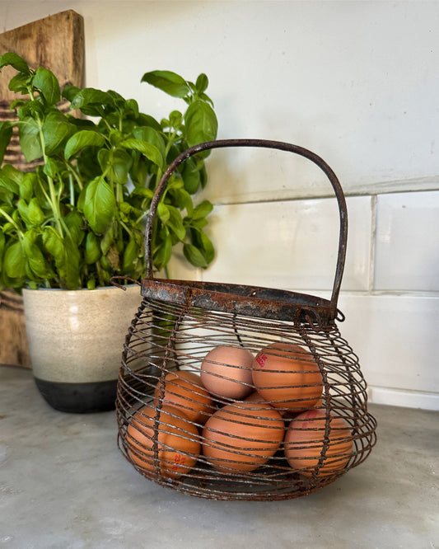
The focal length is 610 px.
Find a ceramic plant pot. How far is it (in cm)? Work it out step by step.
Position in the image: (79, 344)
Endpoints: (69, 411), (86, 289)
Apparent size = sqrt((86 - 69)^2 + (411 - 289)^2) = 123 px
Actual size: about 10.8 cm
Distance = focal length * actual size / apparent size = 610 * 10.8 / 123 = 53.6 cm
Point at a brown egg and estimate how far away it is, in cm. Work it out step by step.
Position in the image: (242, 436)
Endpoints: (203, 453), (282, 419)
Apparent size = sqrt((282 - 203)^2 + (453 - 419)^2) = 86 px
Actual size: about 5.4 cm
Distance = focal length * actual size / apparent size = 610 * 5.4 / 86 = 38.3 cm
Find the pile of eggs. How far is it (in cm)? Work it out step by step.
Position in the image: (241, 416)
Endpoints: (128, 426), (342, 418)
Apparent size = sqrt((342 - 128)^2 + (426 - 418)^2) = 214 px
Actual size: about 13.8 cm
Distance = focal length * actual size / apparent size = 610 * 13.8 / 214 = 39.3 cm
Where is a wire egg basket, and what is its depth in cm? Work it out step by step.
Position in the image: (240, 379)
Endpoints: (200, 144), (262, 498)
Apparent size = sqrt((262 - 200)^2 + (498 - 144)^2) = 359 px
Actual size: about 23.3 cm
Distance = focal length * actual size / apparent size = 610 * 23.3 / 359 = 39.6 cm
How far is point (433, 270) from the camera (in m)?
0.549
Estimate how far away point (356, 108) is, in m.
0.570
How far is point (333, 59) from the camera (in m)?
0.575
